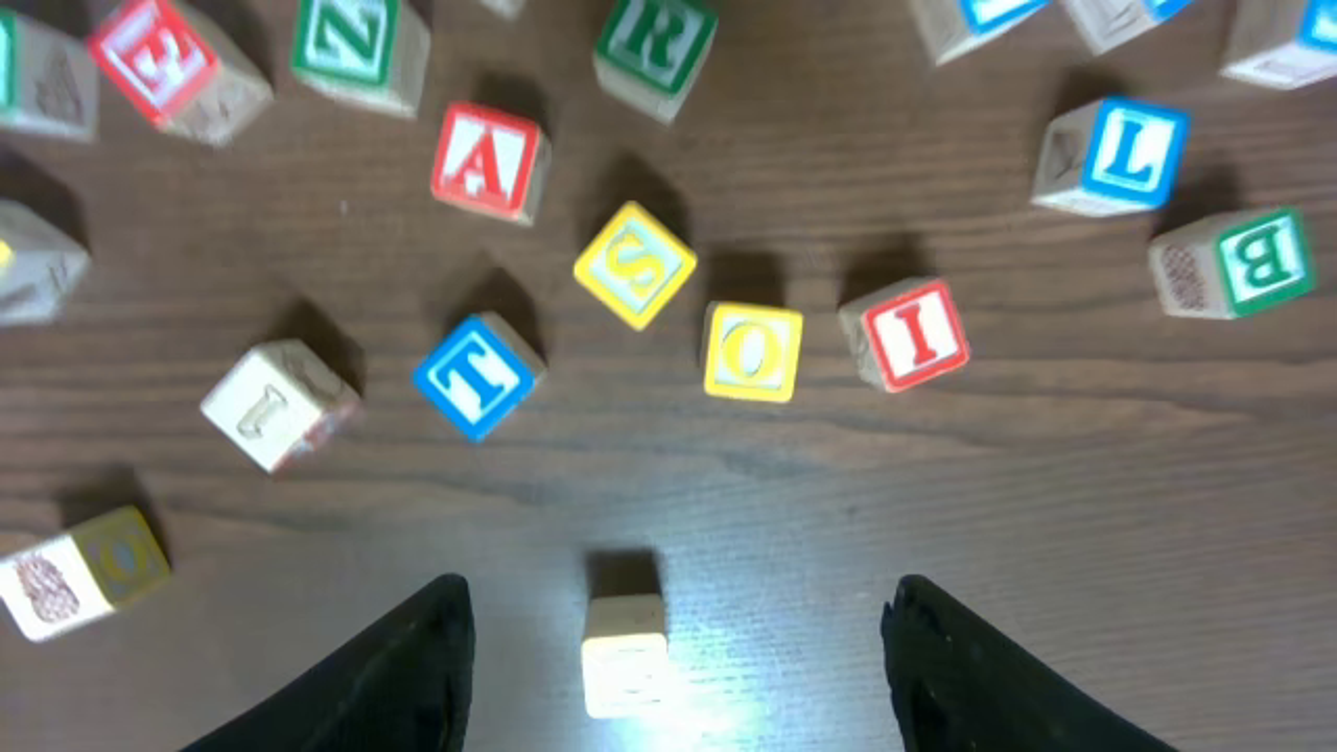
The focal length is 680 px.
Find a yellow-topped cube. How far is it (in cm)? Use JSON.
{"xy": [638, 264], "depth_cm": 21.8}
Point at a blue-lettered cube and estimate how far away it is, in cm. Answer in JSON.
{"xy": [481, 374], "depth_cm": 22.1}
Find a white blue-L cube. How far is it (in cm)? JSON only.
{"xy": [957, 38], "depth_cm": 22.2}
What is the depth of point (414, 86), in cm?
23.0
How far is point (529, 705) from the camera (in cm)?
27.0
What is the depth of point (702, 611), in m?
0.27
